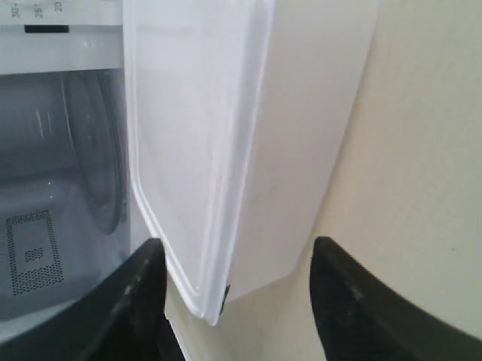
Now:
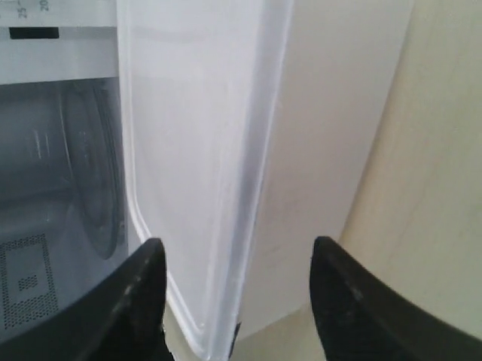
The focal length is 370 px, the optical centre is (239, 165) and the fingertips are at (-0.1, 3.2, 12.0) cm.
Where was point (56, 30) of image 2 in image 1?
[66, 27]
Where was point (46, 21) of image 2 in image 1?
[58, 20]
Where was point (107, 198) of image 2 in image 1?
[110, 178]
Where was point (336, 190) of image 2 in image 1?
[312, 176]
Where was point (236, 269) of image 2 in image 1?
[226, 241]
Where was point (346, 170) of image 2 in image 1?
[321, 159]
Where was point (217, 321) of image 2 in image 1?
[210, 284]
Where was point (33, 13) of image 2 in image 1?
[47, 13]
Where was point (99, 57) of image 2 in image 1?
[104, 50]
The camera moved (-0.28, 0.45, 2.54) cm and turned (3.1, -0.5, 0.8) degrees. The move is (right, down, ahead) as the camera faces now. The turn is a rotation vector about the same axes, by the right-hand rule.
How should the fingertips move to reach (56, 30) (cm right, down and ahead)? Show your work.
Same point in image 1: (66, 27)
Lens distortion: small
Without the rotation = (66, 27) rotated by (-3.1, 0.5, -0.8) degrees = (71, 52)
Disparity in y = 52 - 30 = 22 px
Pixels from centre = 52 - 165 = -113 px
Depth = (focal length · move down - pixels from centre · move ahead) / disparity = (370 · 0.45 - (-113) · 2.54) / 22 = (166.5 - (-287.02)) / 22 = 453.52 / 22 = 20.6 cm
Right of the camera = (x - centre x) · depth / focal length = (56 - 239) · 20.6 / 370 = -10.2 cm
Down from the camera = (y - centre y) · depth / focal length = (30 - 165) · 20.6 / 370 = -7.5 cm
Offset = (right, down, depth) - fingertips = (-10.2, -7.5, 20.6) - (-0.1, 3.2, 12.0) = (-10.1, -10.7, 8.6) cm
Between the fingers? no
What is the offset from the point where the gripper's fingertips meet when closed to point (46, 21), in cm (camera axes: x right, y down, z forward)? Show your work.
Same point in image 1: (58, 20)
Lens distortion: small
Without the rotation = (58, 20) rotated by (-3.1, 0.5, -0.8) degrees = (64, 46)
Disparity in y = 46 - 21 = 25 px
Pixels from centre = 46 - 165 = -119 px
Depth = (focal length · move down - pixels from centre · move ahead) / disparity = (370 · 0.45 - (-119) · 2.54) / 25 = (166.5 - (-302.26)) / 25 = 468.76 / 25 = 18.8 cm
Right of the camera ≈ -9.7 cm
Down from the camera ≈ -7.2 cm
Offset = (right, down, depth) - fingertips = (-9.7, -7.2, 18.8) - (-0.1, 3.2, 12.0) = (-9.6, -10.4, 6.8) cm
Between the fingers? no
